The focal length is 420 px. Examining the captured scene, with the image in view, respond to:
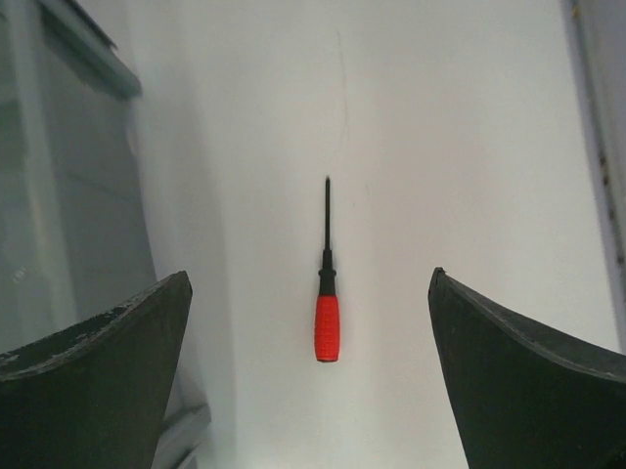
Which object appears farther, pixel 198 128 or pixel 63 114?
pixel 198 128

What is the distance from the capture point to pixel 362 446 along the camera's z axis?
370 millimetres

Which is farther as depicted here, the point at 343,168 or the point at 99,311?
the point at 343,168

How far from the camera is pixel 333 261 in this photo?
0.389 m

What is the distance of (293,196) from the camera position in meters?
0.397

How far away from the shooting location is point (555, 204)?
388mm

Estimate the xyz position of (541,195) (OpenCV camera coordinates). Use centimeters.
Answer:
(21.2, -3.6, 38.9)

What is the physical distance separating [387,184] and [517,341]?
319 millimetres

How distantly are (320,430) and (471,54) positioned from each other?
14.99 inches

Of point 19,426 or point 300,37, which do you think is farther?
point 300,37

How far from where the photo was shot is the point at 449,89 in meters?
0.404

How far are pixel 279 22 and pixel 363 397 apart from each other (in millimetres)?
367

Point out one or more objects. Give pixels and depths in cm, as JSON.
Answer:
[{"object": "bin wall", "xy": [41, 194], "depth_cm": 23.5}, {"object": "screwdriver", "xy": [326, 293], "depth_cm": 37.3}]

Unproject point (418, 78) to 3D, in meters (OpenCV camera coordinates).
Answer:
(0.102, -0.151, 0.406)

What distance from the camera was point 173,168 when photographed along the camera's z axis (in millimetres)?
405

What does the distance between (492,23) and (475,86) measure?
6.7 centimetres

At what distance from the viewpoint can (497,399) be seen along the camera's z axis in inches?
3.70

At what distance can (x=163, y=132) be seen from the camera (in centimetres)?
40.9
